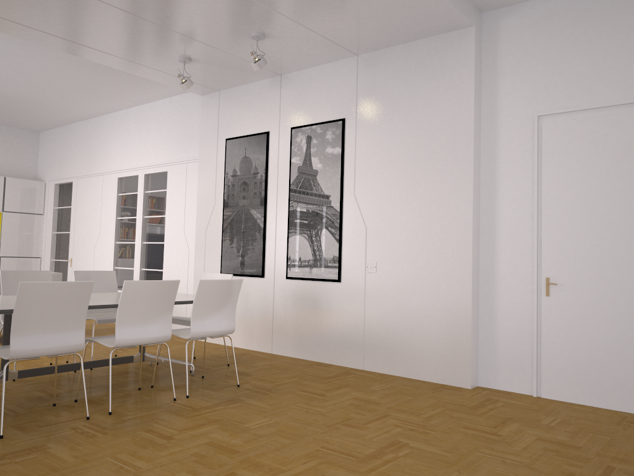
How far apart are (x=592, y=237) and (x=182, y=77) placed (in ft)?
14.6

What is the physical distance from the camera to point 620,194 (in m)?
4.38

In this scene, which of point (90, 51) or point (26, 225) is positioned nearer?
point (90, 51)

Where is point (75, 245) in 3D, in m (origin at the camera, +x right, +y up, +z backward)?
(-4.31, -0.34, -9.81)

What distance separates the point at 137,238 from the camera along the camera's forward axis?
28.2 feet

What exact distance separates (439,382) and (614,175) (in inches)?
92.4

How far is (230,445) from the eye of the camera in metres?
3.25

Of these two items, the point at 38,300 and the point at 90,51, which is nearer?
the point at 38,300

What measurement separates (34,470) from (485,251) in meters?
3.89

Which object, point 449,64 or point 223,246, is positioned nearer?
point 449,64

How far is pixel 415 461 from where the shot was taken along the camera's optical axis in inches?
121

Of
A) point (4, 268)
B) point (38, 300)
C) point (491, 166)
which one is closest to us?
point (38, 300)

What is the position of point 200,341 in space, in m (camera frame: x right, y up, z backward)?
(-1.52, -1.50, -7.17)

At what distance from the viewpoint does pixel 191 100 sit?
7.99 metres

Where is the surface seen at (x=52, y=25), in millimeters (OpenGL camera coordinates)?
(-2595, 1966, -5381)

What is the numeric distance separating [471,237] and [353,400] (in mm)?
1807

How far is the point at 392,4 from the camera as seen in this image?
15.5 ft

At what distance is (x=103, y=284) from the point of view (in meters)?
5.87

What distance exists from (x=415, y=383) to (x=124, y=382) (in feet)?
8.52

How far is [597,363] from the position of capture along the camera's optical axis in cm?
440

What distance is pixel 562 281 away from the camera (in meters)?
4.61

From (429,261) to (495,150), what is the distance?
1.20 m

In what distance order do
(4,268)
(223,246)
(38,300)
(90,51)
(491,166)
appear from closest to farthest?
(38,300) < (491,166) < (90,51) < (223,246) < (4,268)
